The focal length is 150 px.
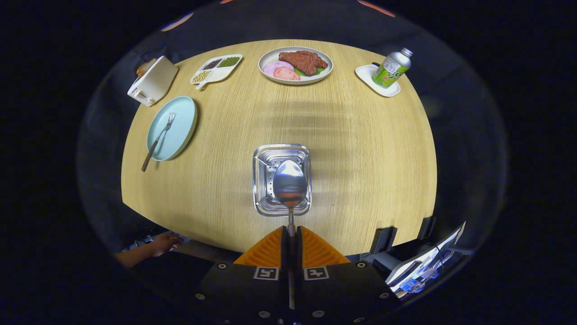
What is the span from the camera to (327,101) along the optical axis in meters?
0.297

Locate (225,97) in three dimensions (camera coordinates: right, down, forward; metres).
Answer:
(-0.172, -0.207, 0.306)

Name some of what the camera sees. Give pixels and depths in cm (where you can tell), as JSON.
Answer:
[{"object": "steel spoon", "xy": [289, 184], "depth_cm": 15.5}, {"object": "light blue plate", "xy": [180, 118], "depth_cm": 29.1}, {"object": "green bottle", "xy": [391, 67]}, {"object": "wire cutlery holder", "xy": [262, 162]}, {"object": "round wooden table", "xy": [360, 149], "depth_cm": 28.2}, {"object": "white toaster", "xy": [153, 81]}]

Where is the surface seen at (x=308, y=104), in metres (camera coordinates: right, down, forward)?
(0.033, -0.161, 0.297)

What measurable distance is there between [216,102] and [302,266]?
403mm

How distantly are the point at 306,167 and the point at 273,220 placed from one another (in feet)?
0.443

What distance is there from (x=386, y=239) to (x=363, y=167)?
0.651 ft

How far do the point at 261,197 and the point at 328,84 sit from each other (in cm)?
33.7

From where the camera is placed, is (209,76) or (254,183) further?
(209,76)

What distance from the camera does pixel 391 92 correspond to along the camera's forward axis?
0.972 feet

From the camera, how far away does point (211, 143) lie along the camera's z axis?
29.2 centimetres

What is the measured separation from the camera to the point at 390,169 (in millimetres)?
275

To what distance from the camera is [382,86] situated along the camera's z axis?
298mm

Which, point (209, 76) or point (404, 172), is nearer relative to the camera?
point (404, 172)

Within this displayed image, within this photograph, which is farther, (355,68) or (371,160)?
(355,68)

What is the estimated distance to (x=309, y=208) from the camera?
27.2 cm

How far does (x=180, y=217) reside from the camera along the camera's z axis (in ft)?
0.931

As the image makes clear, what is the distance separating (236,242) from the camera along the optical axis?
27.4 centimetres
